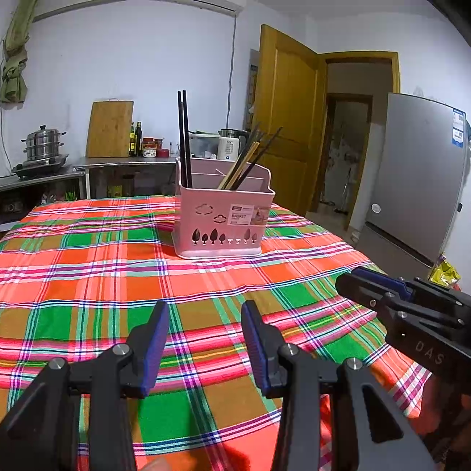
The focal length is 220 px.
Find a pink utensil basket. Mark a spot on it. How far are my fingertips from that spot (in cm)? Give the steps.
Where the fingertips would meet: at (203, 307), depth ≈ 13.1 cm
Pink utensil basket: at (216, 223), depth ≈ 32.4 cm
Ahead = object depth - fingertip depth = 32.4 - 13.1 = 19.3 cm
Right of the fingertips ≈ 1.9 cm
Down from the fingertips ≈ -7.2 cm
Straight-line distance = √(ahead² + right² + down²) = √(19.3² + 1.9² + (-7.2)²) = 20.7 cm
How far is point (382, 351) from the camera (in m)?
0.181
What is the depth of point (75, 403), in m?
0.057
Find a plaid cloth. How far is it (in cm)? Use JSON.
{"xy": [81, 274], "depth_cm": 26.5}
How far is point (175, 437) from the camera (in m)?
0.118
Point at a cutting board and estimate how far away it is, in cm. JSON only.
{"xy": [109, 126], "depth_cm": 131.0}
